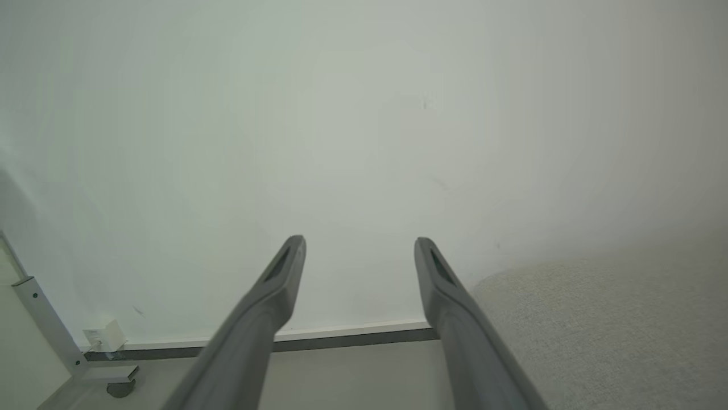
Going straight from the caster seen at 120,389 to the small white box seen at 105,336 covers 17 centimetres.
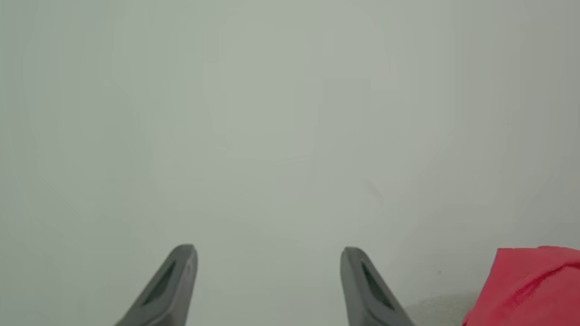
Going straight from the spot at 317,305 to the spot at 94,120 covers 56 centimetres.
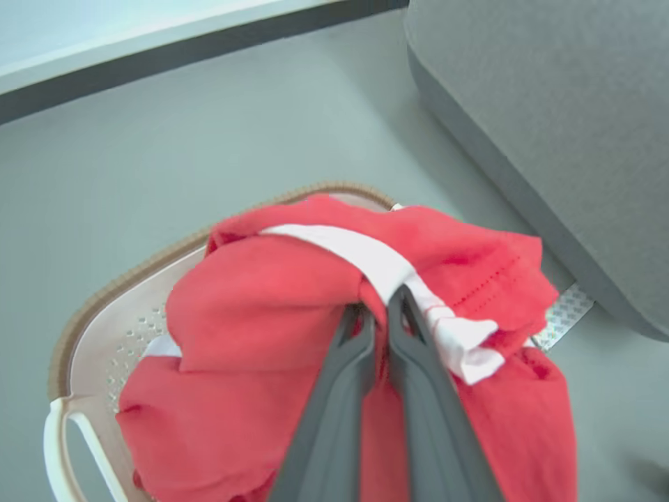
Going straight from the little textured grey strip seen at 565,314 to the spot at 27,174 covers 73 centimetres.
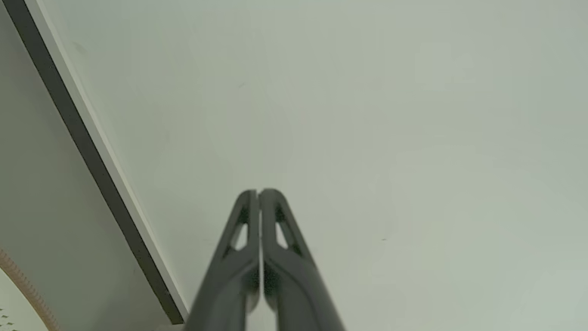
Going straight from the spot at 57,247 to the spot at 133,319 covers 28 centimetres.
